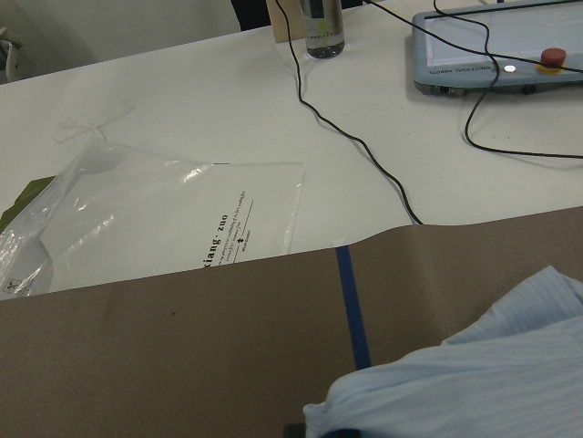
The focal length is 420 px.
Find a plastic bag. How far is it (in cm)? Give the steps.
Pixel: (128, 212)
Endpoints: (6, 228), (301, 181)
Size in the image = sqrt((301 - 6)^2 + (228 - 181)^2) = 299 px
Physical size ≈ 36.6 cm
Depth = focal length * physical size / size in the image = 420 * 36.6 / 299 = 51.4 cm
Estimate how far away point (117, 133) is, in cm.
71.2
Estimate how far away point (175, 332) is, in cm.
31.1
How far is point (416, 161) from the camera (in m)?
0.53
